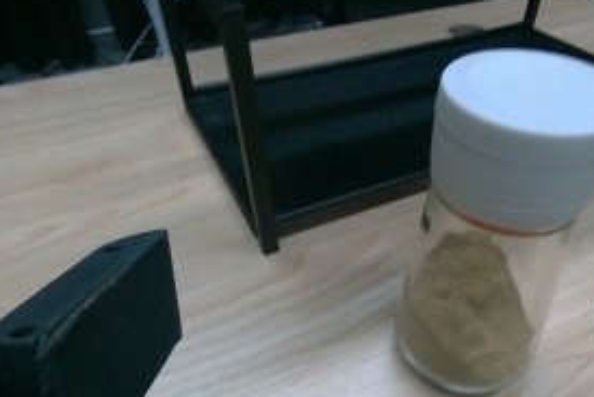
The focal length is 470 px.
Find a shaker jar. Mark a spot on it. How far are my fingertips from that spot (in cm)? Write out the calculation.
Where the fingertips would meet: pixel (396, 274), depth: about 11.2 cm
Shaker jar: pixel (534, 107), depth: about 13.0 cm
Ahead = object depth - fingertip depth = 13.0 - 11.2 = 1.8 cm
Right of the fingertips: about 4.0 cm
Down from the fingertips: about -4.6 cm
Distance = sqrt(ahead^2 + right^2 + down^2) = sqrt(1.8^2 + 4.0^2 + (-4.6)^2) = 6.4 cm
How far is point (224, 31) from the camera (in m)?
0.187
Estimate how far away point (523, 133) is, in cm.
12.4
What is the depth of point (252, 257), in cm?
27.9
